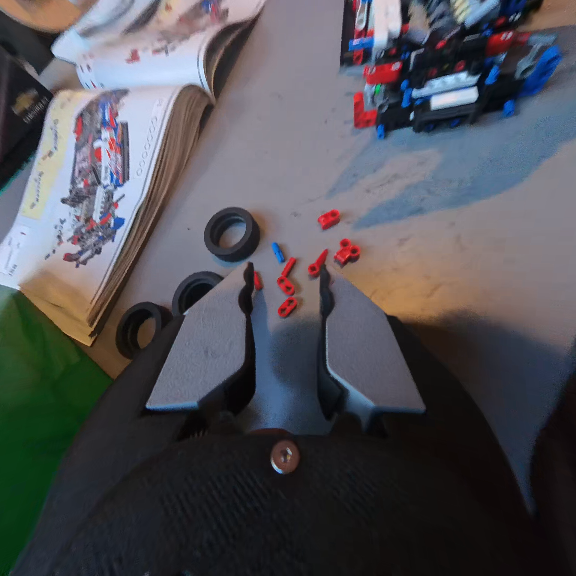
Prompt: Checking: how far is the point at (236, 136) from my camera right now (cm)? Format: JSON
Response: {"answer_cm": 23.3}

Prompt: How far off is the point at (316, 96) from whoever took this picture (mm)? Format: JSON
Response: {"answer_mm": 221}

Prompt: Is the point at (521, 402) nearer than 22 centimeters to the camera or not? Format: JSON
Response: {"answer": true}

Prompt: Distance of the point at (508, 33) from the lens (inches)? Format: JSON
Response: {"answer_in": 6.0}

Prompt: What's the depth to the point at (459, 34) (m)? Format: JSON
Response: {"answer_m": 0.162}

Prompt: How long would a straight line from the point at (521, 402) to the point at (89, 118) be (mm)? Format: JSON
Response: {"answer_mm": 420}

